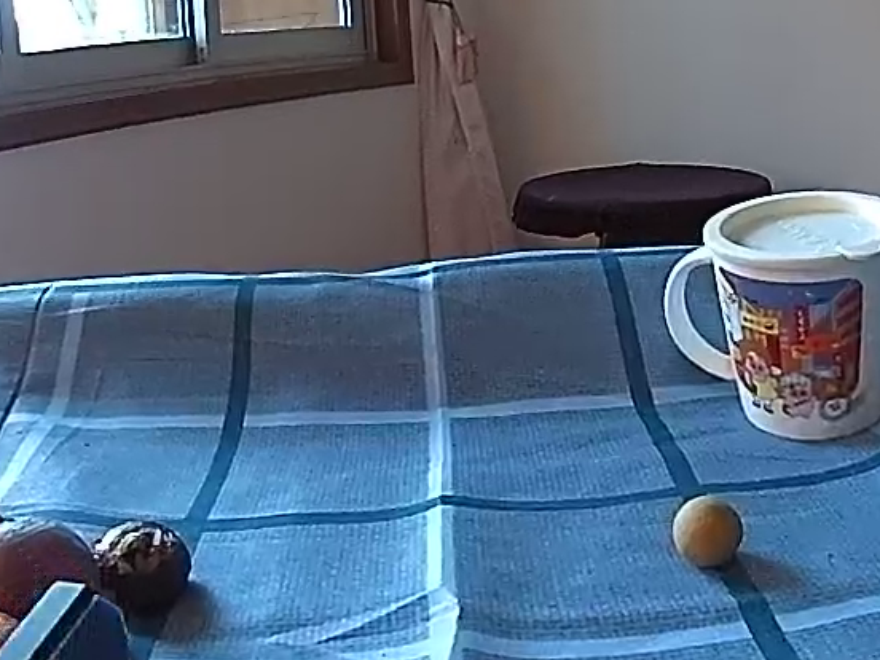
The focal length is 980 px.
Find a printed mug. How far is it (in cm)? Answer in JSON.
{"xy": [805, 267], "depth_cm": 40.9}
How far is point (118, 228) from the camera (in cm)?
170.2
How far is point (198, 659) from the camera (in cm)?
29.2
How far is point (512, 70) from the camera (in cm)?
273.6
